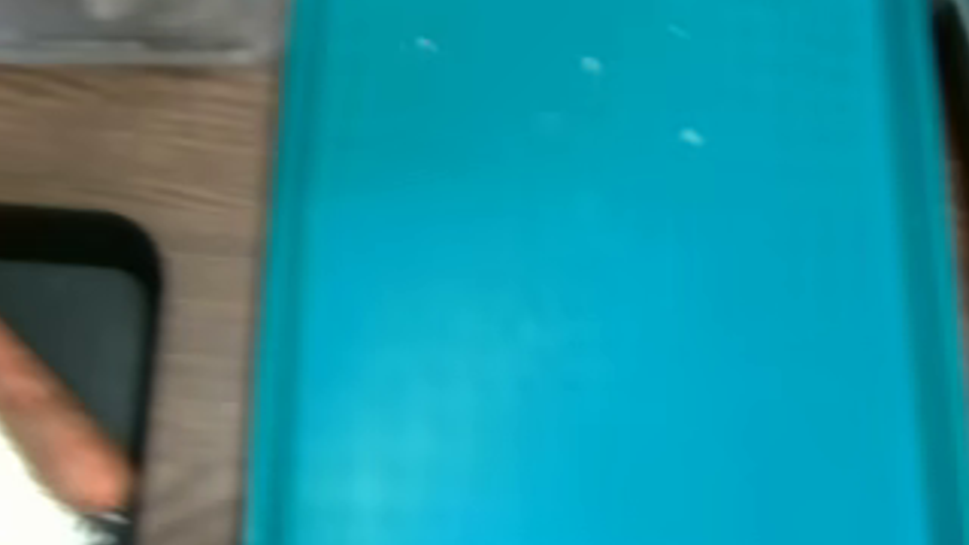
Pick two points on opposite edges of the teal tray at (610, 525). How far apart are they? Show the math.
True span ~ 30.5 cm
Edges: (263, 274), (958, 324)
Span in the image = sqrt((958 - 263)**2 + (324 - 274)**2) = 697 px
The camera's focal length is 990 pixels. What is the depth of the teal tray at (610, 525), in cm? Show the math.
Depth = focal length * true span / span in the image = 990 * 30.5 / 697 = 43.3 cm
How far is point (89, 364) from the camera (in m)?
0.367
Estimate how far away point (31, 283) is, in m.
0.370
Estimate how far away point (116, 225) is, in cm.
34.3
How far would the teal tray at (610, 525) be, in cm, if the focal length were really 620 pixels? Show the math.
Depth = focal length * true span / span in the image = 620 * 30.5 / 697 = 27.1 cm
